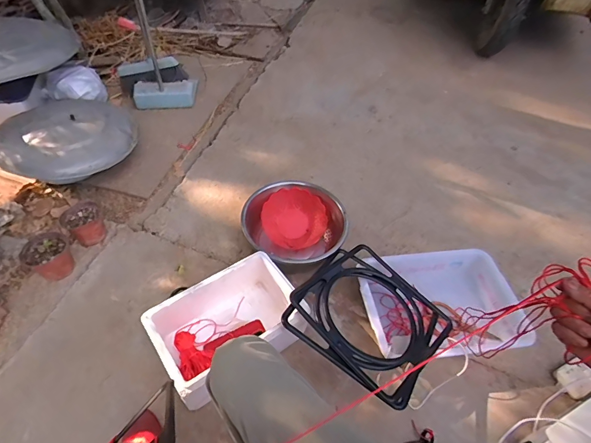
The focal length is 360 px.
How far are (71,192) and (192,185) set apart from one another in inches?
17.19

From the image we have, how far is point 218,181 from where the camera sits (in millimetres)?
1357

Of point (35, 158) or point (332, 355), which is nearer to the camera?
point (332, 355)

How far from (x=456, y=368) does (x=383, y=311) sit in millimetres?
230

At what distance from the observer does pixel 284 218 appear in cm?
123.4

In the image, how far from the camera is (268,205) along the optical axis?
123.1 centimetres

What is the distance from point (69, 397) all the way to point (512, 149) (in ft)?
5.740

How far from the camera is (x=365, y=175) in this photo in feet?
4.758

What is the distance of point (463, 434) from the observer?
33.93 inches

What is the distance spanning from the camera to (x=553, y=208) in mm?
1330

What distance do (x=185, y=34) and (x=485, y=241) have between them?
194.2 centimetres

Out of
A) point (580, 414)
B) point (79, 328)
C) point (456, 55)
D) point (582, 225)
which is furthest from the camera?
point (456, 55)

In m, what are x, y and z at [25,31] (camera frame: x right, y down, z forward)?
(-1.032, -0.726, 1.389)

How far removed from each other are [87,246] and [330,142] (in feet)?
3.216

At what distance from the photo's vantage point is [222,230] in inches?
47.59

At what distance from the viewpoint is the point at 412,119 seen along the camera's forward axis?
5.418ft

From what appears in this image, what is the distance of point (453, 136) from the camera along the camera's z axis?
162.4cm

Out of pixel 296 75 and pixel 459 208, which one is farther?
pixel 296 75

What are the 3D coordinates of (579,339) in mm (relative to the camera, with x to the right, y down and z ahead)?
(345, 143, 442)

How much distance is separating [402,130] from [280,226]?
78.4cm

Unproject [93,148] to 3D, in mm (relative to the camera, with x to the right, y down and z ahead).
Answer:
(-687, -249, 1238)

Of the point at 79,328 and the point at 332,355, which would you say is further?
the point at 79,328

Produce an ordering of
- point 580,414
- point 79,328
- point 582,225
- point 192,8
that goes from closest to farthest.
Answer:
point 580,414
point 79,328
point 582,225
point 192,8
